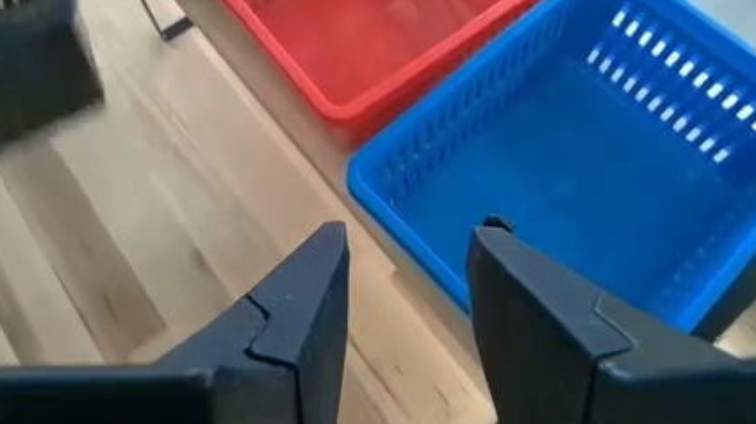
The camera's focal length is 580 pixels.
**Are the gripper fingertips closer than 100 mm to the blue basket seen at (605,129)?**
no

